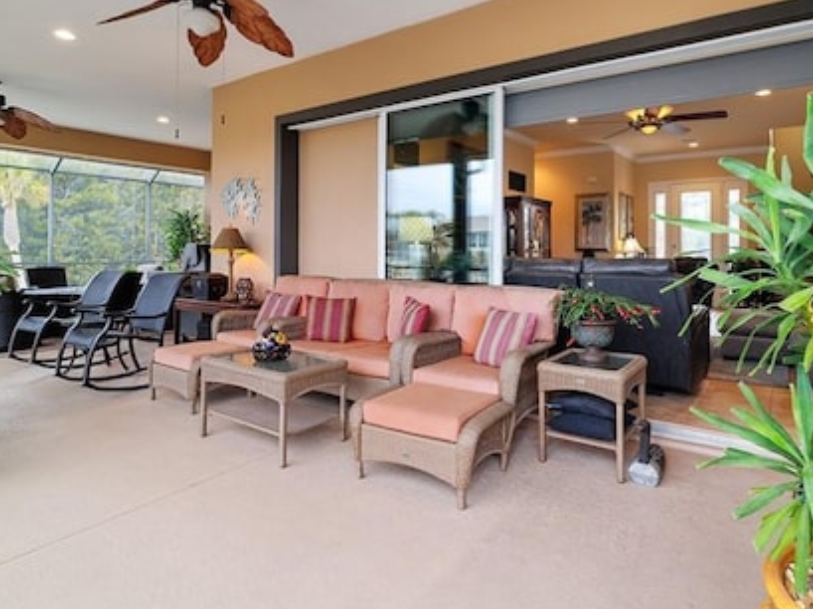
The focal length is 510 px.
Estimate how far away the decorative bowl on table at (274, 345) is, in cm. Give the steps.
Edge pixels: (251, 347), (291, 347)
True size ~ 25.1 cm
Size in the image = 291 - 251 = 40 px
Distance from the camera = focal length * true size / size in the image = 510 * 25.1 / 40 = 320.0 cm
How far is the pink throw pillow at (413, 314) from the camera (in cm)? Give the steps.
Edge pixels: (411, 297), (411, 335)
True size ~ 28.0 cm
Size in the image = 335 - 297 = 38 px
Distance from the camera = focal length * true size / size in the image = 510 * 28.0 / 38 = 375.8 cm
